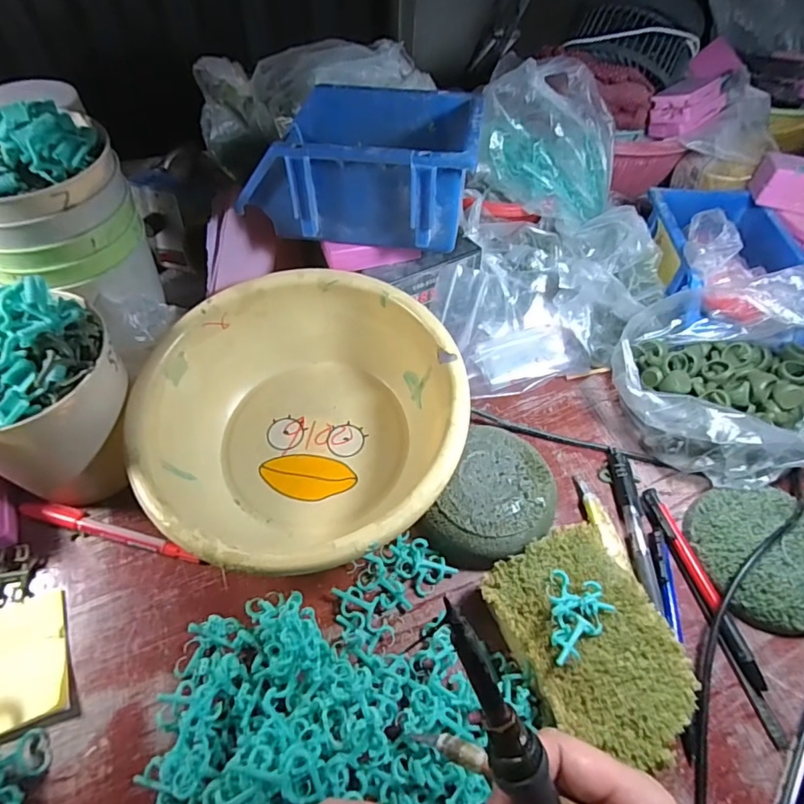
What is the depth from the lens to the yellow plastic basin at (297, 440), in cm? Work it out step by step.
Edge pixels: (123, 421), (470, 421)
Real span across the line of sight ≈ 25.4 cm
Span in the image = 470 - 123 = 347 px
Focal length ≈ 510 px
Depth = focal length * real span / span in the image = 510 * 25.4 / 347 = 37.3 cm
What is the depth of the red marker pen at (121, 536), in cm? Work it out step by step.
Edge pixels: (19, 510), (201, 561)
Real span across the line of sight ≈ 13.7 cm
Span in the image = sqrt((201 - 19)^2 + (561 - 510)^2) = 189 px
Depth = focal length * real span / span in the image = 510 * 13.7 / 189 = 37.0 cm
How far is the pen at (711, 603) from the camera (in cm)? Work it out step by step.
Edge pixels: (643, 491), (766, 691)
Real span across the line of sight ≈ 16.7 cm
Span in the image = sqrt((766 - 643)^2 + (691 - 491)^2) = 235 px
Depth = focal length * real span / span in the image = 510 * 16.7 / 235 = 36.2 cm
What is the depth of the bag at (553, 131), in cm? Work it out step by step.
Edge pixels: (567, 56), (567, 226)
Real span across the line of sight ≈ 16.9 cm
Span in the image = 226 - 56 = 170 px
Depth = focal length * real span / span in the image = 510 * 16.9 / 170 = 50.7 cm
